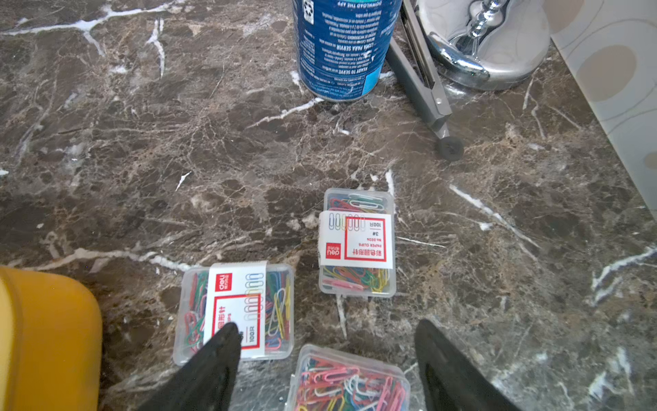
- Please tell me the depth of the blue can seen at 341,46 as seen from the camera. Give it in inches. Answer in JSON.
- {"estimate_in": 6.7}
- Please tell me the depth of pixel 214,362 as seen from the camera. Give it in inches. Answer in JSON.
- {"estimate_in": 3.0}
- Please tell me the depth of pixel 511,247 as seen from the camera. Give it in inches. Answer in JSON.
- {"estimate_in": 7.5}
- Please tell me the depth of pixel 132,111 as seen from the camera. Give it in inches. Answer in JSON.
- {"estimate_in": 8.0}
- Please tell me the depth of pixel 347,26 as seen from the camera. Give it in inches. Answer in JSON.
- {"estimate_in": 6.1}
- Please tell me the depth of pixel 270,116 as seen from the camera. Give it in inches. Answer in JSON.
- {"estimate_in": 8.3}
